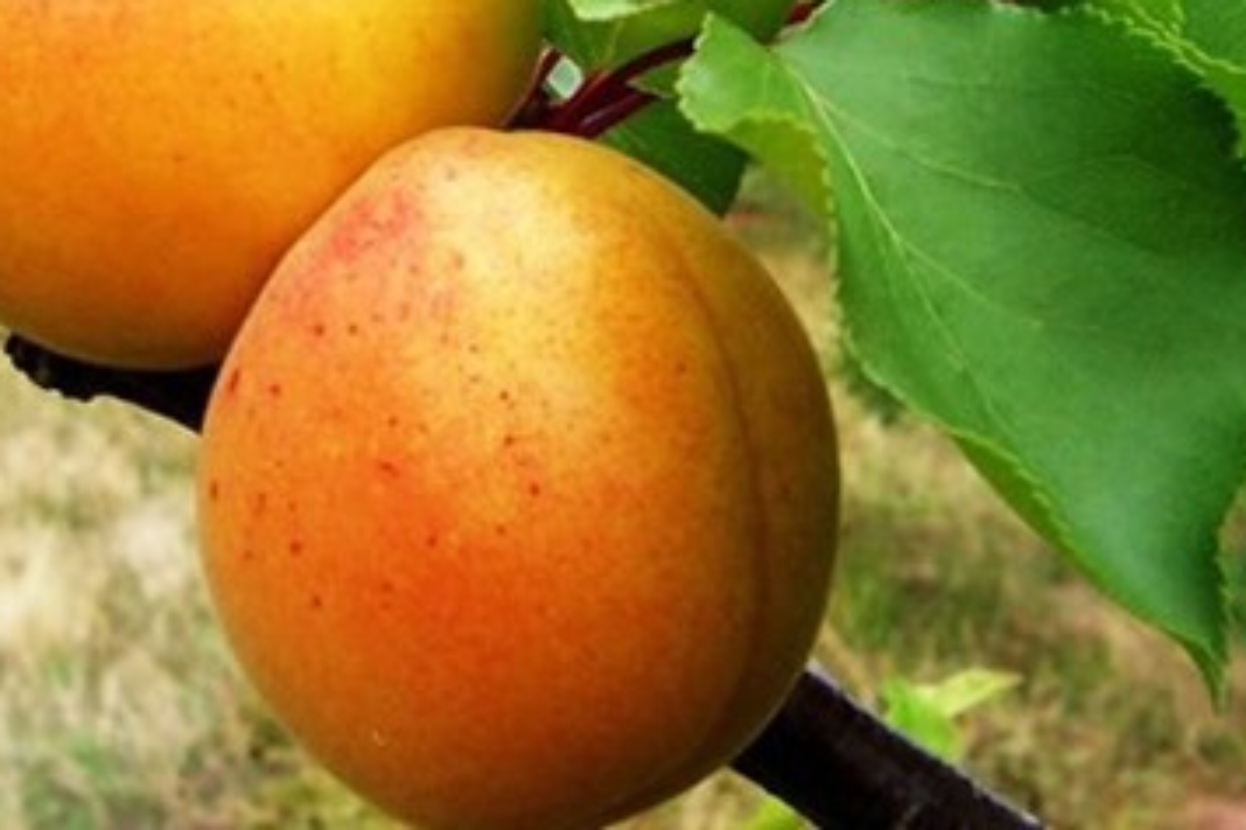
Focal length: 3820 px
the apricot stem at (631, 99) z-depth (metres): 0.289
